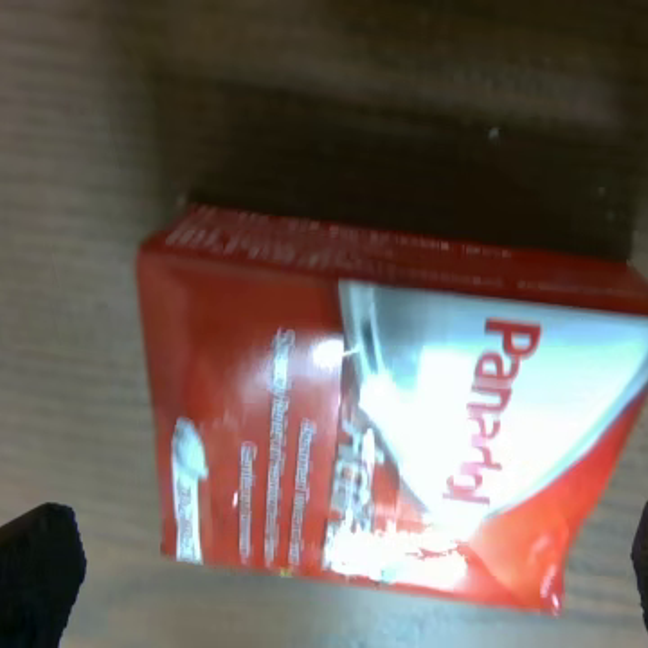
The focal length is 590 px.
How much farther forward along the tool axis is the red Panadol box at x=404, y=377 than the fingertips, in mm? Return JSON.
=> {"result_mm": 8}
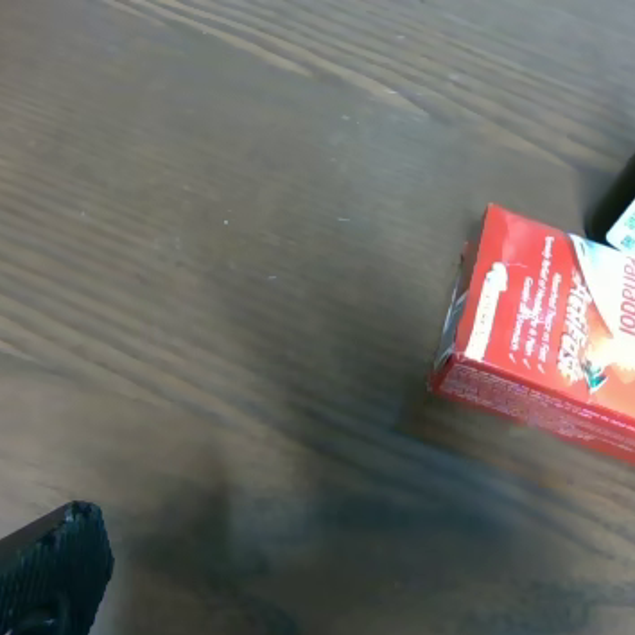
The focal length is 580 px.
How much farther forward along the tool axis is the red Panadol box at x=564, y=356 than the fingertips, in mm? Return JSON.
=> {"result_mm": 99}
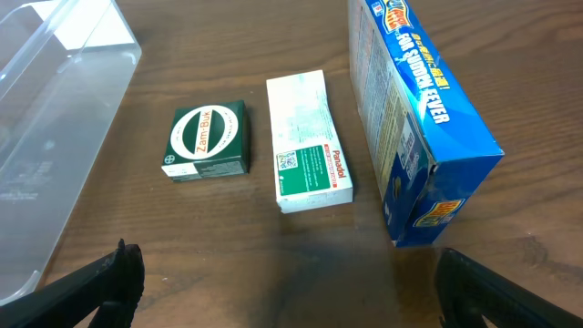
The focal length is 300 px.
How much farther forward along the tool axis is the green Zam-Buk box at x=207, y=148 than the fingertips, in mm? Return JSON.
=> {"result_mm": 138}
